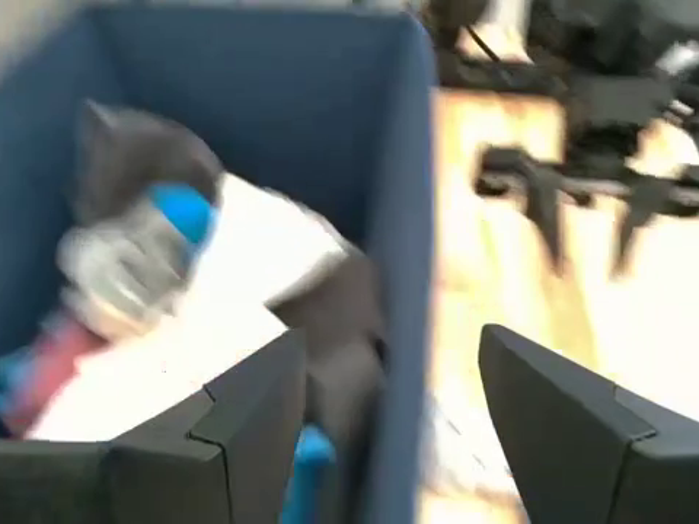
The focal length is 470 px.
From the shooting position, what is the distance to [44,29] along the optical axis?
0.356 m

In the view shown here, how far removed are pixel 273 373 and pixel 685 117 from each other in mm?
831

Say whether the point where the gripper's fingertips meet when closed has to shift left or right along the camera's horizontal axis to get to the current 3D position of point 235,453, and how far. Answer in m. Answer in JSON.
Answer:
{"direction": "left", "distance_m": 0.026}

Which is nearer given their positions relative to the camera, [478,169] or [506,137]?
[478,169]

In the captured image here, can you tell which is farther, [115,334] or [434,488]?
[434,488]

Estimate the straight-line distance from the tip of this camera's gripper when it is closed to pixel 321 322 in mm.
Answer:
196

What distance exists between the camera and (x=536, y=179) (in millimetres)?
368

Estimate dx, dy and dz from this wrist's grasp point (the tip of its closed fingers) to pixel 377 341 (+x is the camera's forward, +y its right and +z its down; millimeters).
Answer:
(188, 6, 30)

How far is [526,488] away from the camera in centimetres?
8.3

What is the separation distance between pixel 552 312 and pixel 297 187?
0.303m

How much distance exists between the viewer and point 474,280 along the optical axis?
526 mm

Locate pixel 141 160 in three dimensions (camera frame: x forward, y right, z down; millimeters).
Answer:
(350, -154, -75)

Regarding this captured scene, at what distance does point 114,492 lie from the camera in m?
0.035

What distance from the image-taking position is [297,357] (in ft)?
0.297

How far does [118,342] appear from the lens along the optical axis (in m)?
0.288

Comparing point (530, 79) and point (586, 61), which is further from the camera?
point (530, 79)

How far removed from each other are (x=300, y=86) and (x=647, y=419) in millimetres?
398

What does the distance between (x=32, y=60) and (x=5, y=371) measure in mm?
223

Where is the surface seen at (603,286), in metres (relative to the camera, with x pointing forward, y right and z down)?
(0.525, 0.286, 0.027)

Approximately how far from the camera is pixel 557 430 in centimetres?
7.2

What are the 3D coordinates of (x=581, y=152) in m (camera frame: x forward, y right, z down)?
(0.368, 0.183, -0.087)

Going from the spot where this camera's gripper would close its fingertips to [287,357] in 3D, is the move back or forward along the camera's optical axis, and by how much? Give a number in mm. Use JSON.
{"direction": "back", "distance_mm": 23}

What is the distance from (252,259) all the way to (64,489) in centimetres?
26.1

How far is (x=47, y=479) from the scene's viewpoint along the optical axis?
3.5 centimetres

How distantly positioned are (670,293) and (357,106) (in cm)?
40.7

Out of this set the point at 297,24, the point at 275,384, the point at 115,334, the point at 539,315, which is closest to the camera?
the point at 275,384

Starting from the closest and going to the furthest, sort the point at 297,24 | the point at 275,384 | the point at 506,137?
the point at 275,384, the point at 297,24, the point at 506,137
